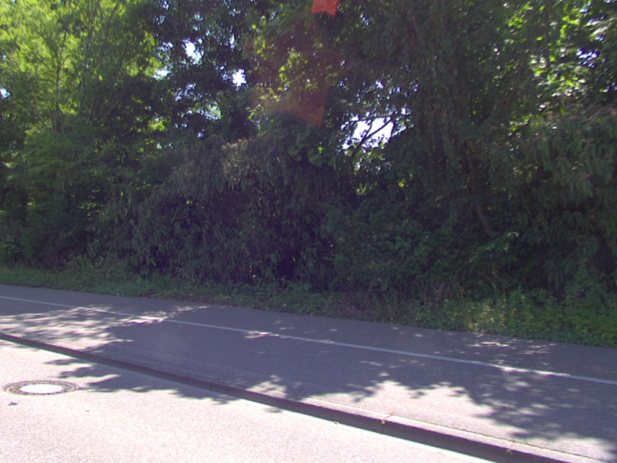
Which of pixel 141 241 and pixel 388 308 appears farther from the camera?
pixel 141 241

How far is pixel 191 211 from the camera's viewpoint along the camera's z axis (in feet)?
48.4

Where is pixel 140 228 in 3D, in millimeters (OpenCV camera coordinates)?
(-5007, -91, 16182)

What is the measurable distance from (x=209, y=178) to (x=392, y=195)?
406 cm

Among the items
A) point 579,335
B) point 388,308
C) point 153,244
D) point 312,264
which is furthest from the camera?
point 153,244

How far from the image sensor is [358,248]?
10875 millimetres

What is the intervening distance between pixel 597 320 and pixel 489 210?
3479mm

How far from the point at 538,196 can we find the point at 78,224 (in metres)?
12.9

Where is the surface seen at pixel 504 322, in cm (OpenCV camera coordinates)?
(292, 134, 911)

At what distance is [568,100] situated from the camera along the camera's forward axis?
29.0 feet

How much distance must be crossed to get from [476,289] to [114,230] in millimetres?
11020

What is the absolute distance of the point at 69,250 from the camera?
1735cm

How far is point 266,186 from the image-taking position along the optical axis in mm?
13156

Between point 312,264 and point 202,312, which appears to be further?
point 312,264

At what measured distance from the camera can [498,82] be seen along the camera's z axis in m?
9.59

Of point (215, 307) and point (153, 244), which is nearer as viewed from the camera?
point (215, 307)

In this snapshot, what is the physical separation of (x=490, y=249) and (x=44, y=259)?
13.6 meters

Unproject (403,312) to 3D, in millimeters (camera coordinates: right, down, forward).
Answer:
(1650, 1398, 10376)

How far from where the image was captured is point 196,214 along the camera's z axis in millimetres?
14466

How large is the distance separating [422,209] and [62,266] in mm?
11906

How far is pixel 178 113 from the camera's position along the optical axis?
1925cm

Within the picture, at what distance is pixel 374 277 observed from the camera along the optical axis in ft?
34.5

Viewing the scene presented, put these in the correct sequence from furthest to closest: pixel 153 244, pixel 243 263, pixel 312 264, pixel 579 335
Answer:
pixel 153 244
pixel 243 263
pixel 312 264
pixel 579 335
